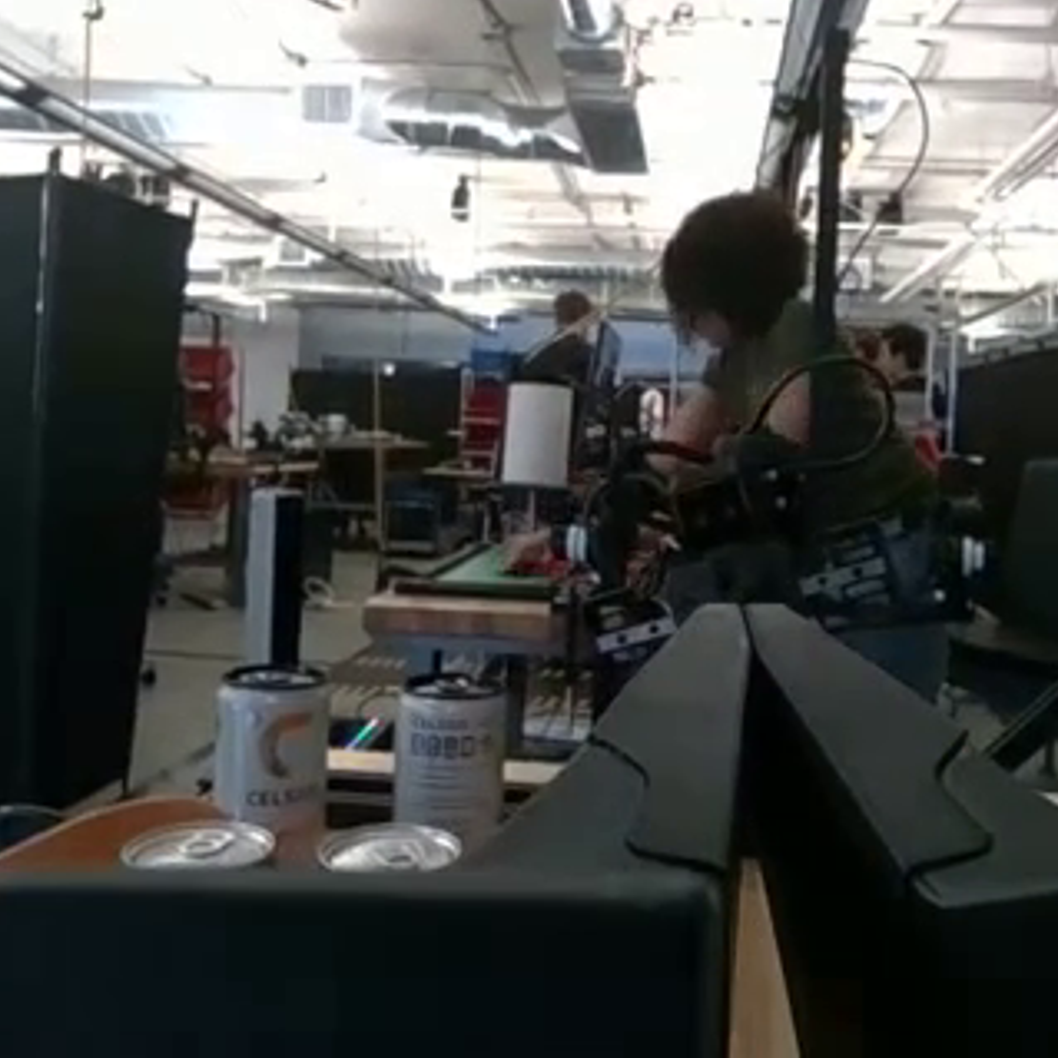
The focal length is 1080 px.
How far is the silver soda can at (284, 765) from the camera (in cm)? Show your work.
Real span ≈ 5.4 cm
Opposite edges: (218, 761), (327, 768)
Span in pixels = √((327 - 218)² + (768 - 761)²) = 109 px
Distance = focal length × real span / span in pixels = 1080 × 5.4 / 109 = 53.5 cm
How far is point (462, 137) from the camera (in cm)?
519.7
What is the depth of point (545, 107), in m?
5.232
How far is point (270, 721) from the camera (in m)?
0.544
